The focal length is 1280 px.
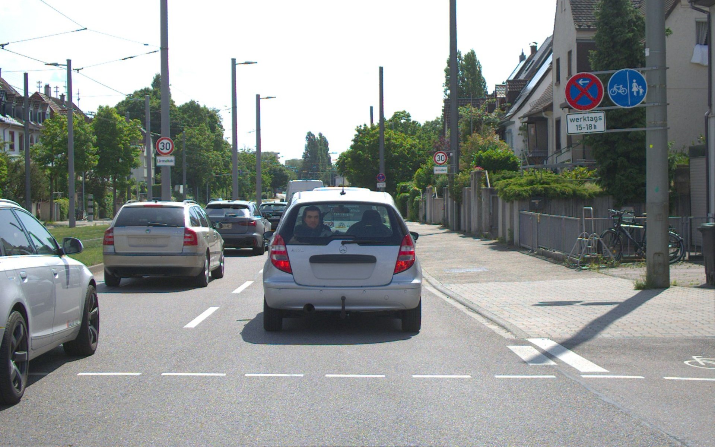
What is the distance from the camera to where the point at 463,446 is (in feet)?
26.0

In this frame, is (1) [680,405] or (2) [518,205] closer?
(1) [680,405]

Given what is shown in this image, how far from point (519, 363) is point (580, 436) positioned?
10.8 ft

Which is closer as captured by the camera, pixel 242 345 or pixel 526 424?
pixel 526 424

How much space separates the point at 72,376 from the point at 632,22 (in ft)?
86.7

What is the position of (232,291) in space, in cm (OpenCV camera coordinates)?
(-199, 117, 2069)

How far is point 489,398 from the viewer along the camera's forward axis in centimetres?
973

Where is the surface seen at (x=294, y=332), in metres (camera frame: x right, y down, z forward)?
(-0.68, 1.25, 14.23)

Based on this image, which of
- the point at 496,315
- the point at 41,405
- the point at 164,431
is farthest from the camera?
the point at 496,315

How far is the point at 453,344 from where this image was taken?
13279 mm

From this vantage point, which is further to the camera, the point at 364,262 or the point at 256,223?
the point at 256,223

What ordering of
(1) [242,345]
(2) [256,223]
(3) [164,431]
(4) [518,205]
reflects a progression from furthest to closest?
(4) [518,205] > (2) [256,223] > (1) [242,345] > (3) [164,431]

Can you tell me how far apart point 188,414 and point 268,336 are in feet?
15.8

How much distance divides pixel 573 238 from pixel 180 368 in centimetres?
1800

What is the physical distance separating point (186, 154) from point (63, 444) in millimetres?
33600

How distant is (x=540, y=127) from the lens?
6145 cm

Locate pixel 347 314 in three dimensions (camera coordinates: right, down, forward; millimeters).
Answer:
(-81, 986, 13224)

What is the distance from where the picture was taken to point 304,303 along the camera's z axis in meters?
13.2

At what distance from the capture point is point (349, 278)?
1332 cm

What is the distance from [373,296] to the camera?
13.2 meters

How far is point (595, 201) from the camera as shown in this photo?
35.2 m

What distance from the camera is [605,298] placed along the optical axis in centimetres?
1815

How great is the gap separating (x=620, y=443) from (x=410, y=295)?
536 centimetres
